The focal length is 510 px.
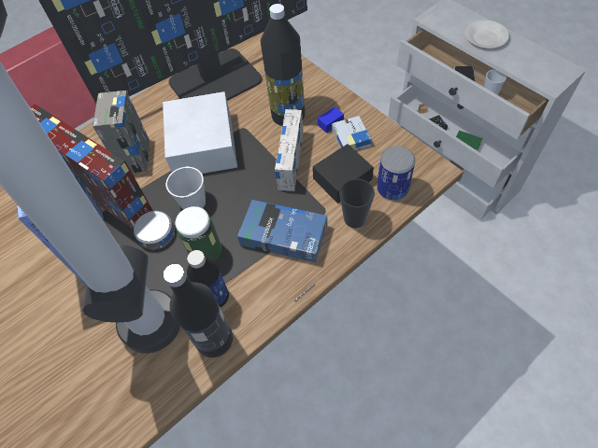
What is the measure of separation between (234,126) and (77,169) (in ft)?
1.345

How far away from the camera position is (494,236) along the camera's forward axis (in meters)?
2.152

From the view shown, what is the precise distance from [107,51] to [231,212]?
17.92 inches

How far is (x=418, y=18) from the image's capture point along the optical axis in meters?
1.861

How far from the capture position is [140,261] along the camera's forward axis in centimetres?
86.9

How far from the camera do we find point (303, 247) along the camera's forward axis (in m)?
1.060

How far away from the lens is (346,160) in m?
1.165

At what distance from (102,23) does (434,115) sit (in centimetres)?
144.7

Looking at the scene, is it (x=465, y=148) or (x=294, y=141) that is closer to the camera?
(x=294, y=141)

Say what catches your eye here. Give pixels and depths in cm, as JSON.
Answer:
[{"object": "jar", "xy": [198, 231], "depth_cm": 99.0}, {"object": "block", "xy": [330, 119], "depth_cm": 126.2}, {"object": "box", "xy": [351, 133], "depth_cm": 123.3}, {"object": "can", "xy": [154, 230], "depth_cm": 111.1}]

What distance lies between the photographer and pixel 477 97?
1722 mm

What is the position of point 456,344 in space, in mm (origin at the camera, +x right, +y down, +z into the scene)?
(596, 458, 1922)

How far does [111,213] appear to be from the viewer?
3.853 ft

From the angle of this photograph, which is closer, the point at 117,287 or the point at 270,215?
the point at 117,287

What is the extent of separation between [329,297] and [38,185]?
1574mm

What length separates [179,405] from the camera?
3.115 ft

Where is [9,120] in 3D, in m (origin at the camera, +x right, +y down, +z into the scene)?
(-0.285, -0.102, 0.500)
